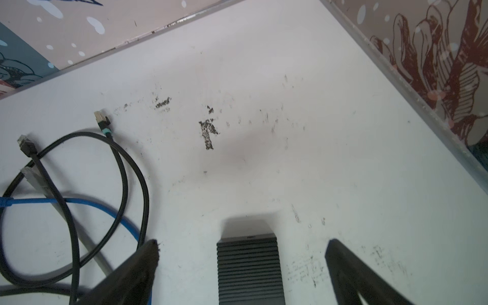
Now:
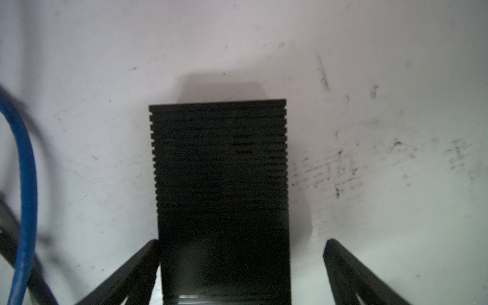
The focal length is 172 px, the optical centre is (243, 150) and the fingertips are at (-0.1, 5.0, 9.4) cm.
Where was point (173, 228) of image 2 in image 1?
out of view
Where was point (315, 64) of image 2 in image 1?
[291, 208]
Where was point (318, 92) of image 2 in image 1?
[294, 223]
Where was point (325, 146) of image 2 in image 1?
[302, 254]
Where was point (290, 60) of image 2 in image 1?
[278, 207]
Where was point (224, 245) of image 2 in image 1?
out of view
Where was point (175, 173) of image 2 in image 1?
[227, 277]
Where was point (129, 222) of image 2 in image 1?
out of view
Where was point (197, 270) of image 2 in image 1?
out of view
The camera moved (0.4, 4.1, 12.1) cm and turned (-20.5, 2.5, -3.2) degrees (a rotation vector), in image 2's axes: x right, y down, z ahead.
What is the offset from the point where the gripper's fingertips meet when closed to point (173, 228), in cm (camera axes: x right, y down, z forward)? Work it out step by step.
In image 1: out of view, so can't triangulate
Depth by eye ≈ 8.5 cm
Right of the camera ≈ -3.4 cm
Down from the camera ≈ 3.7 cm
From the fingertips = (right, down, depth) - fingertips = (-3.4, 3.7, 8.5) - (-0.1, 5.0, 9.4) = (-3.3, -1.3, -0.9) cm
Between the fingers? maybe
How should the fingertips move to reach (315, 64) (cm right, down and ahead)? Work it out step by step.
In image 1: (291, 208)
Lens distortion: small, but non-square pixels can throw off triangulation
Depth by eye ≈ 10.6 cm
Right of the camera ≈ 4.5 cm
Down from the camera ≈ -4.9 cm
From the fingertips = (right, down, depth) - fingertips = (4.5, -4.9, 10.6) - (-0.1, 5.0, 9.4) = (4.6, -9.9, 1.2) cm
Between the fingers? no
